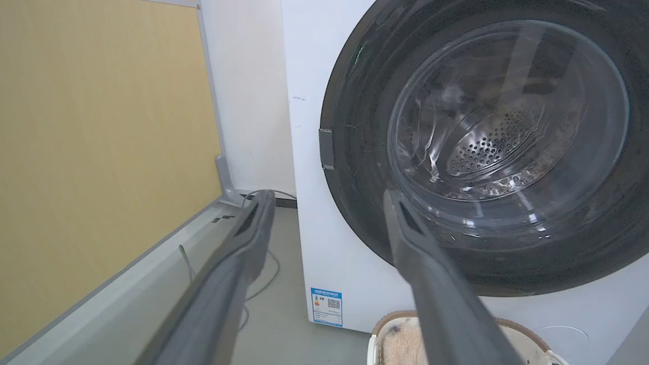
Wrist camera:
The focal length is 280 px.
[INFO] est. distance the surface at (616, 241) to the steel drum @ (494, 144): 21.1 cm
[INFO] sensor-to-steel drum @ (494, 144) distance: 42.5 cm
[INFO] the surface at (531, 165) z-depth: 42.8 cm
